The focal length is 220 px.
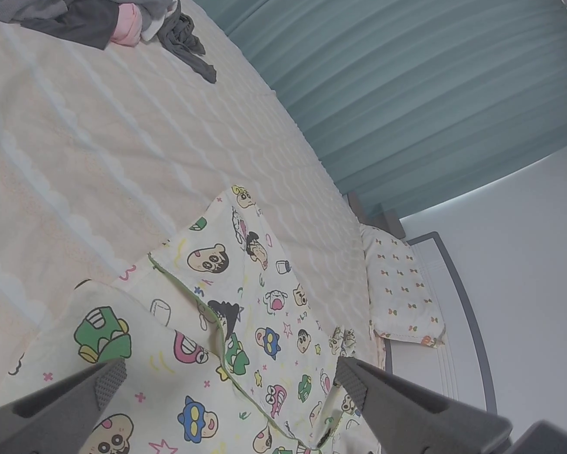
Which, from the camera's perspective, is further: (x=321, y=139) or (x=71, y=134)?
(x=321, y=139)

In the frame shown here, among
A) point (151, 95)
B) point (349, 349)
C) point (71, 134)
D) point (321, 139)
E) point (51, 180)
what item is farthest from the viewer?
point (321, 139)

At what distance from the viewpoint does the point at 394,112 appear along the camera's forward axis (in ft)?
4.175

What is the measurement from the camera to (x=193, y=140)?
1.090 feet

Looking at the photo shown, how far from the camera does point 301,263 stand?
0.471 m

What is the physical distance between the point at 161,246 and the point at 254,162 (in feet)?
1.060

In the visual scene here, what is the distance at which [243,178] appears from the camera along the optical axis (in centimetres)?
41.0

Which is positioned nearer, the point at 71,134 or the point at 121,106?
the point at 71,134

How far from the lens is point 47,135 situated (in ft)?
0.436

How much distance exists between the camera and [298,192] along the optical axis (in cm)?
64.2

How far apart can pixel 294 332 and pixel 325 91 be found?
135.1 cm

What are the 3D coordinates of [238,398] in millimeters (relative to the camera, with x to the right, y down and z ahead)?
(-41, 186, 199)

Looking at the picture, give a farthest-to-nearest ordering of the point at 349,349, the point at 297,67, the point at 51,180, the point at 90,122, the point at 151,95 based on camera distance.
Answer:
the point at 297,67, the point at 349,349, the point at 151,95, the point at 90,122, the point at 51,180

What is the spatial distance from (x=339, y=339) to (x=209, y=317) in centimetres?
37.1

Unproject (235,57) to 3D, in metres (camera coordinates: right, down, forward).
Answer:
(-0.160, -0.697, 0.793)

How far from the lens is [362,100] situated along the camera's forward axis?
4.143 feet

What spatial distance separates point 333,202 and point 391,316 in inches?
20.94

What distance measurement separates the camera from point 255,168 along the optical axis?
1.542 ft

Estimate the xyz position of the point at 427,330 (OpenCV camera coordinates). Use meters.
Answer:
(0.645, 0.420, 0.863)

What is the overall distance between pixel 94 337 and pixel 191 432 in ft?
0.416

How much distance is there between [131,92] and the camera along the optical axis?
0.253 meters

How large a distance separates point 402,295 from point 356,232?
382 millimetres
